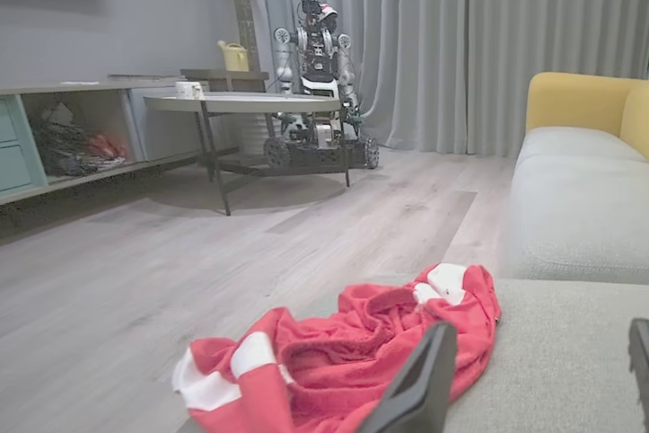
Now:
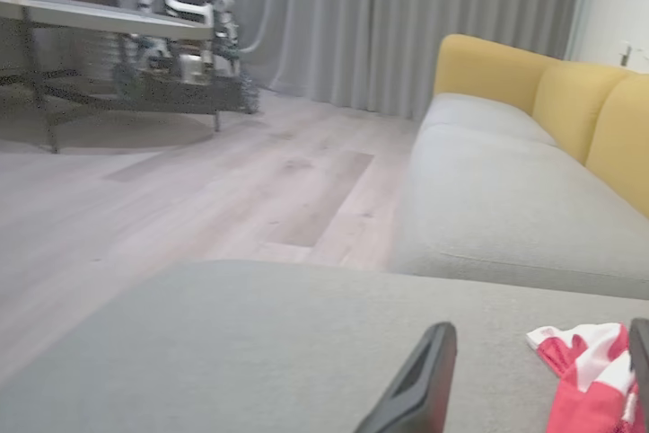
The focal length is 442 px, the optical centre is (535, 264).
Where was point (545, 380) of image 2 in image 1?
out of view
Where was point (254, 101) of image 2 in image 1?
[375, 158]
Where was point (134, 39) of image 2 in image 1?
[279, 117]
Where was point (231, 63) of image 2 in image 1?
[354, 127]
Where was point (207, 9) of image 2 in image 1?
[334, 84]
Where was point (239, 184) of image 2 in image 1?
[369, 228]
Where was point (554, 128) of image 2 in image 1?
[644, 146]
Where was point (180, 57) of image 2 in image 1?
[315, 128]
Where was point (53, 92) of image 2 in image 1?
[223, 167]
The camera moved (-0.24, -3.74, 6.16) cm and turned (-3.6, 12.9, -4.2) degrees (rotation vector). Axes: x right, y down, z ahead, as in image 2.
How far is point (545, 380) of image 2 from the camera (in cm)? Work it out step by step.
Match in image 1: out of view, so can't triangulate
Depth by eye: about 35.4 cm
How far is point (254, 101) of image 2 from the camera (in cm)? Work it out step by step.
Match in image 1: (375, 158)
Lens distortion: small
Without the rotation = (375, 158) rotated by (3.6, -12.9, 4.2) degrees = (257, 97)
Disparity in y = 97 - 101 = -4 px, too small to triangulate
Depth by eye: about 259.8 cm
